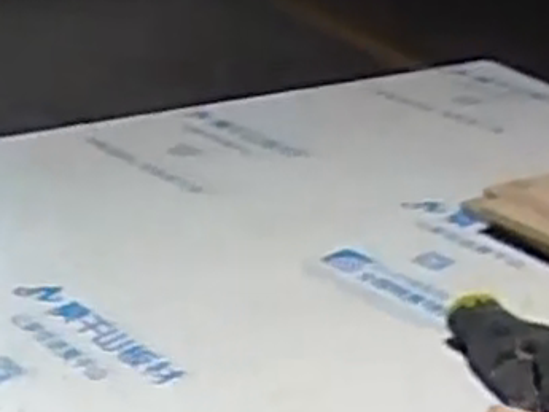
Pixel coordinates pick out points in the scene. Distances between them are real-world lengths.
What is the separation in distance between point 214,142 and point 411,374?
1.884ft

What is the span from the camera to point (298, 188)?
1354mm

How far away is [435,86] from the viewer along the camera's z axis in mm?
1640

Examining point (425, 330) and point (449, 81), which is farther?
point (449, 81)

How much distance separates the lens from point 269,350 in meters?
0.947

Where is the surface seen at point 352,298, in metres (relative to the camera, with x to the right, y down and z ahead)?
(0.074, 0.087, 1.027)

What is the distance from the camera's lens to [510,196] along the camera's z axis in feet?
3.864

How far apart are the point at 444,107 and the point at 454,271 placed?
1.861ft

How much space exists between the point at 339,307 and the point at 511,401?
21.5 cm

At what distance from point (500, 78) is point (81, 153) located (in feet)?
2.284

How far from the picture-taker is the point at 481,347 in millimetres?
899

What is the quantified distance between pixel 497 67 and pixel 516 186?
20.54 inches

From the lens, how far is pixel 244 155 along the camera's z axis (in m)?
1.374

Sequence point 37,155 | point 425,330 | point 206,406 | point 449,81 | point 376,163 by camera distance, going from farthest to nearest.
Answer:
point 449,81 > point 376,163 > point 37,155 > point 425,330 > point 206,406

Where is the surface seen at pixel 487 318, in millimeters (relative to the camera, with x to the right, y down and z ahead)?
(181, 96, 924)

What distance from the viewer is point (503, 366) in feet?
2.865

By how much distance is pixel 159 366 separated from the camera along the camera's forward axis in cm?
89.9

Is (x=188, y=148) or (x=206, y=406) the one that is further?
(x=188, y=148)

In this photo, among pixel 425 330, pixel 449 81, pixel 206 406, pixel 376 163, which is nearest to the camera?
pixel 206 406

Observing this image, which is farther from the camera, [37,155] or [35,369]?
[37,155]

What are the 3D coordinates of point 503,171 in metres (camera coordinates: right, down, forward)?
(0.319, -0.049, 1.511)

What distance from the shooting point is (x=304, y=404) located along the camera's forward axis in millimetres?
858

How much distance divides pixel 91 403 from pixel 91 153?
0.515 metres
